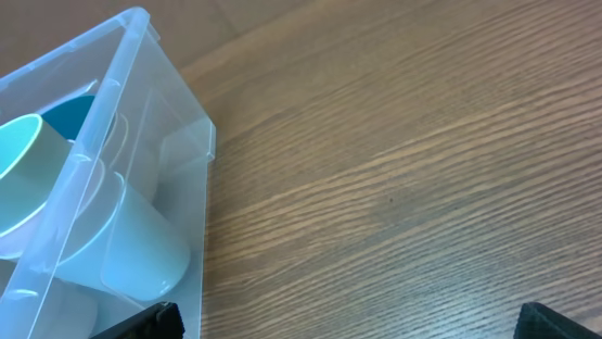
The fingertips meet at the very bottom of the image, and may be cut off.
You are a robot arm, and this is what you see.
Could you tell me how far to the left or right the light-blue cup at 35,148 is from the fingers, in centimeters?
Roughly 16.1 cm left.

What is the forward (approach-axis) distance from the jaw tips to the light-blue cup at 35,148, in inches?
The light-blue cup at 35,148 is 4.0 in ahead.

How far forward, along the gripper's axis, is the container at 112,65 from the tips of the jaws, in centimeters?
Something like 19.6 cm.

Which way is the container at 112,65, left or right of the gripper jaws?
Pretty sure it's left.

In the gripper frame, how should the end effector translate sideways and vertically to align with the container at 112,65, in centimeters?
Go 17.0 cm left and 5.1 cm up.

